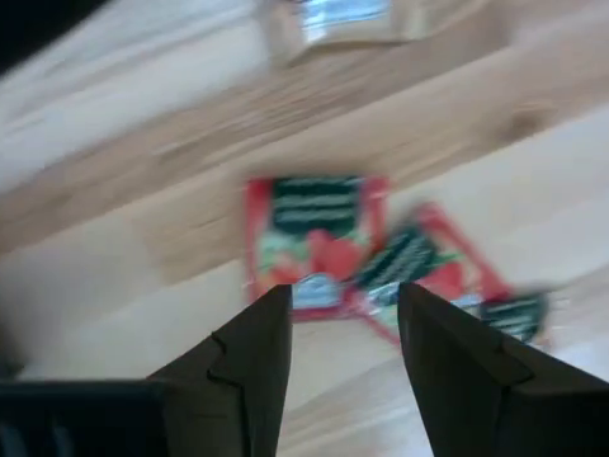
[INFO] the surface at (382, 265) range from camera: 8.2 in
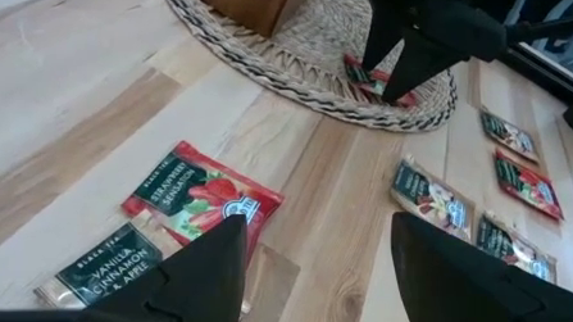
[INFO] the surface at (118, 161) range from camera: 9.6 in
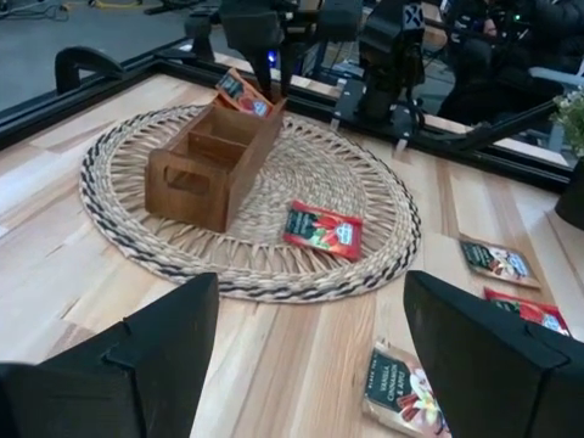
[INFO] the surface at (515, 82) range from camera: 73.3 in
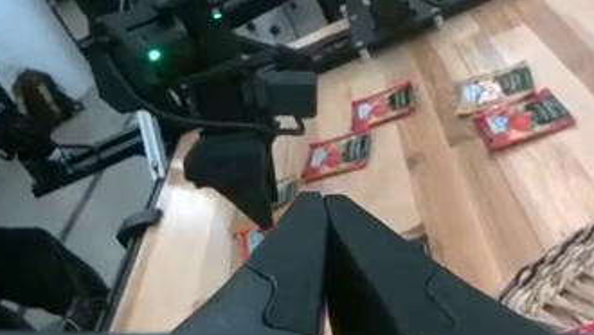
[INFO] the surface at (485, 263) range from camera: 17.3 in
